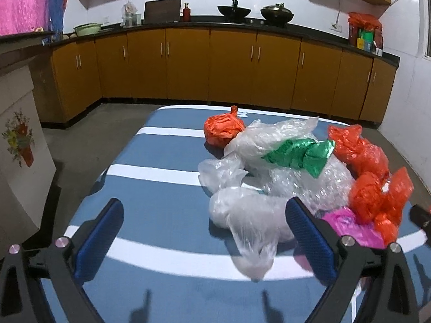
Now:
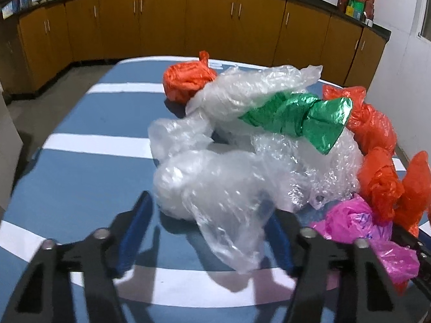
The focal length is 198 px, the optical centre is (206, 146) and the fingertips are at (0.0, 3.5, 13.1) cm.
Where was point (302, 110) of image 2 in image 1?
[302, 150]
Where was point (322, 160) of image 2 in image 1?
[317, 184]
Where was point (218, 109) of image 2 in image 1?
[247, 152]
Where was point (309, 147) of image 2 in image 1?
[307, 175]
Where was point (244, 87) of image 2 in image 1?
[265, 137]
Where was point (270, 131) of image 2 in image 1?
[282, 166]
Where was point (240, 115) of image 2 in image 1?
[262, 156]
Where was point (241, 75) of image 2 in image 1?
[262, 128]
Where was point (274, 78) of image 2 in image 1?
[285, 130]
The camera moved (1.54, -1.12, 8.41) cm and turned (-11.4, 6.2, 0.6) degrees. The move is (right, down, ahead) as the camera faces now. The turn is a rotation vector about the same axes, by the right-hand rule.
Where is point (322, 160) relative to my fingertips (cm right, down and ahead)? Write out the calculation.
Match in image 1: (317, 184)
Lens distortion: too large to triangulate
Estimated depth: about 14.1 cm
Right of the camera: about 9.5 cm
Down from the camera: about 1.2 cm
From the fingertips = (right, down, depth) - fingertips = (9.5, 1.2, 14.1) - (0.0, 3.5, 13.1) = (9.5, -2.3, 1.0) cm
Is that point where the fingertips would close? no
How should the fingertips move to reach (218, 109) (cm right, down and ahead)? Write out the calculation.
Match in image 1: (247, 152)
Lens distortion: small
Without the rotation = (247, 152) rotated by (11.4, -6.2, -0.6) degrees = (225, 112)
Shift in x = 225 - 218 = 7 px, too small to triangulate
Estimated depth: about 18.2 cm
Right of the camera = (x - centre x) * depth / focal length = (218 - 206) * 18.2 / 198 = 1.1 cm
Down from the camera = (y - centre y) * depth / focal length = (109 - 146) * 18.2 / 198 = -3.4 cm
From the fingertips = (right, down, depth) - fingertips = (1.1, -3.4, 18.2) - (0.0, 3.5, 13.1) = (1.1, -6.9, 5.1) cm
Is that point where the fingertips would close? no
